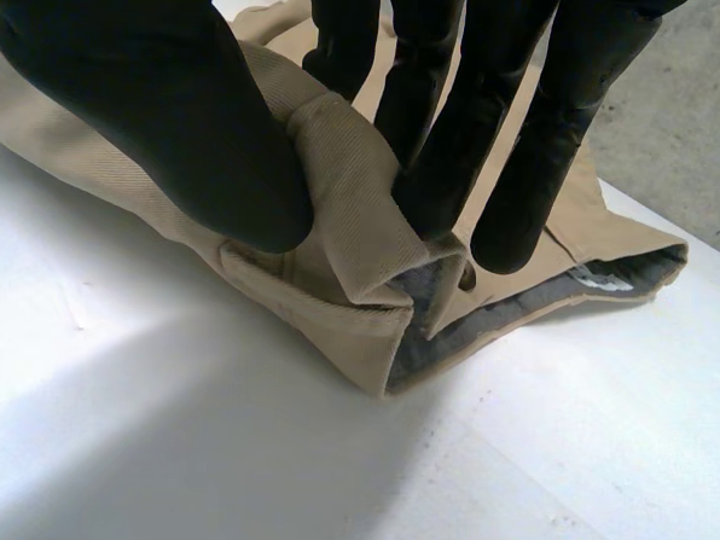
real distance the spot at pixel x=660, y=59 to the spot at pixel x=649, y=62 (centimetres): 1
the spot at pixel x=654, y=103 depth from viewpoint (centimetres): 56
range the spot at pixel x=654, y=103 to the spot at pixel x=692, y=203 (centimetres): 13
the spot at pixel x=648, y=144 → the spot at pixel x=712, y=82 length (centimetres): 9
